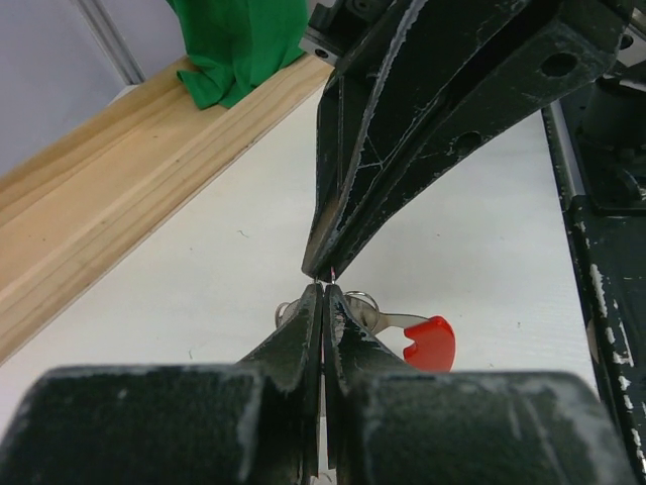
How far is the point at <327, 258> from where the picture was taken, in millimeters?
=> 152 mm
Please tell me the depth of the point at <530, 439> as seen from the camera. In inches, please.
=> 1.2 in
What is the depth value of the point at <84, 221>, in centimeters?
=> 48.4 cm
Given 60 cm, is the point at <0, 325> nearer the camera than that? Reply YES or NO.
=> YES
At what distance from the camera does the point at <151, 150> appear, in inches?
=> 22.1 in
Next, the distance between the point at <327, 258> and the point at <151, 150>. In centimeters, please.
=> 50.1 cm
